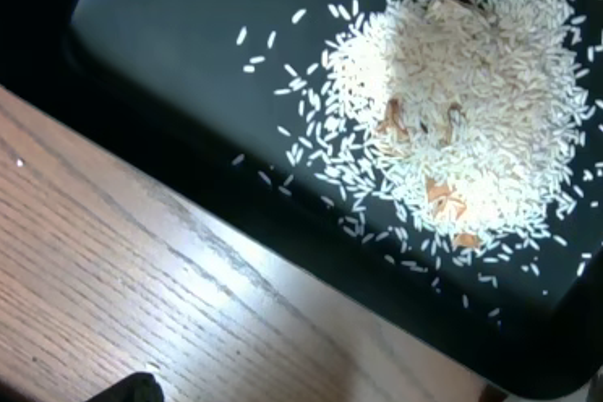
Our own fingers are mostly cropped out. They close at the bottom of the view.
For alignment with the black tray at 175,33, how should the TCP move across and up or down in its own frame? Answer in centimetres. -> left: 8.2cm, up: 4.3cm
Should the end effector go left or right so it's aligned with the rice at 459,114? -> right
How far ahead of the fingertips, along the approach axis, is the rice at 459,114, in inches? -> 5.7in
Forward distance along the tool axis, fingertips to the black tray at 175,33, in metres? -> 0.158m
